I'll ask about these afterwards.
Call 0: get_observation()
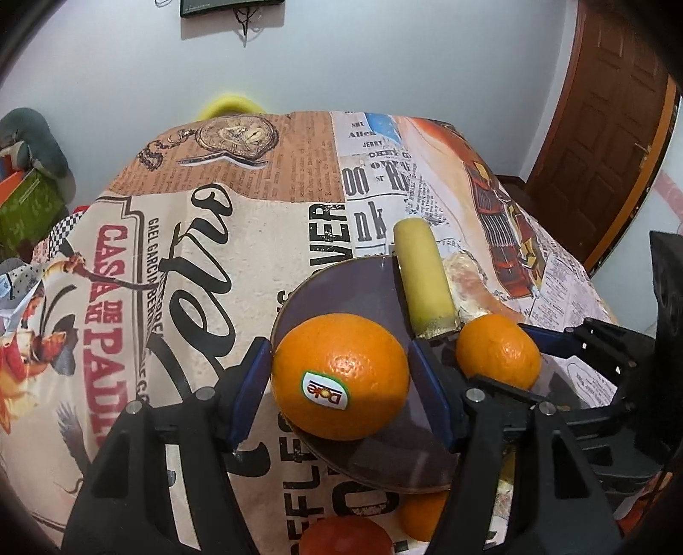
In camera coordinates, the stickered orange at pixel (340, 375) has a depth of 0.096 m.
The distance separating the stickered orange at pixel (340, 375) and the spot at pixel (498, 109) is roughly 1.850 m.
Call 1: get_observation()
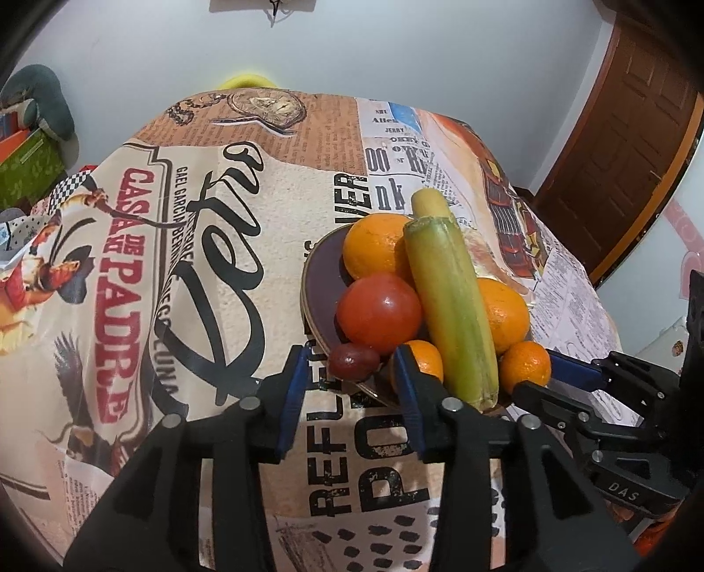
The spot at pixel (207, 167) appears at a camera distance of 0.240 m.
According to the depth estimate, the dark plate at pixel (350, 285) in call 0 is 0.206 m from the camera.
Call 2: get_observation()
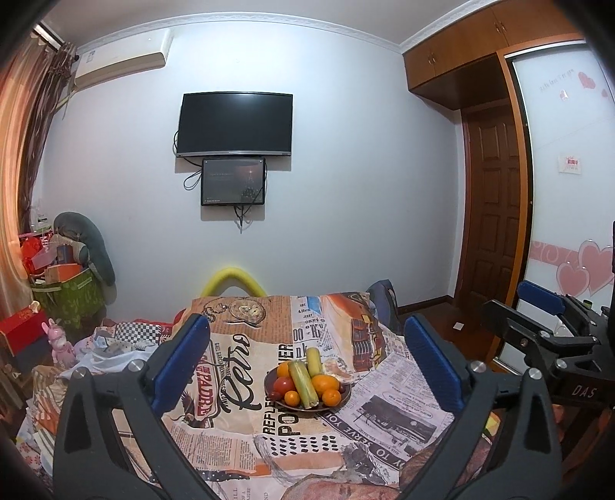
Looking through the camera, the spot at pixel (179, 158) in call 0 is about 0.271 m away.
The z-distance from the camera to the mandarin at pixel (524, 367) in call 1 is 0.133 m.
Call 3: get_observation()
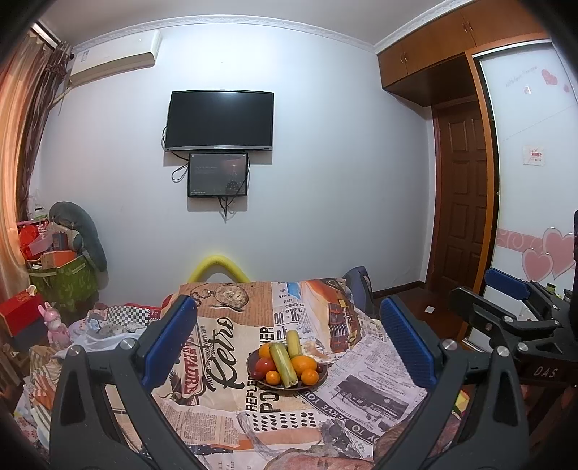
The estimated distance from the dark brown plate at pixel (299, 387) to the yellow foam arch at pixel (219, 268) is 1.219 m.
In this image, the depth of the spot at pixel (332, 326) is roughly 0.650 m.
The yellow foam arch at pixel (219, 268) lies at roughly 1.492 m from the camera.
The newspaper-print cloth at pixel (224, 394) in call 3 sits 0.366 m from the camera.
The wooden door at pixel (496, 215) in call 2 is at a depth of 1.598 m.
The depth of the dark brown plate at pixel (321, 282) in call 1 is 0.181 m.
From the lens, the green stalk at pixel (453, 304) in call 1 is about 0.132 m away.
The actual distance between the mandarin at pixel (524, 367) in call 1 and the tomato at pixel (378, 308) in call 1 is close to 0.097 m.
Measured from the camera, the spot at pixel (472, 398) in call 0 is 0.070 m away.
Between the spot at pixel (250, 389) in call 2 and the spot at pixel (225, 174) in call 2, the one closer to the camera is the spot at pixel (250, 389) in call 2.
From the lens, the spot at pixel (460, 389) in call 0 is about 0.076 m away.
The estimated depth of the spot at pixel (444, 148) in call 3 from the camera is 1.746 m.
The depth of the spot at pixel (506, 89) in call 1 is 1.076 m.
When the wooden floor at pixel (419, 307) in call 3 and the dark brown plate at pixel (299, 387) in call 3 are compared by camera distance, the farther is the wooden floor.
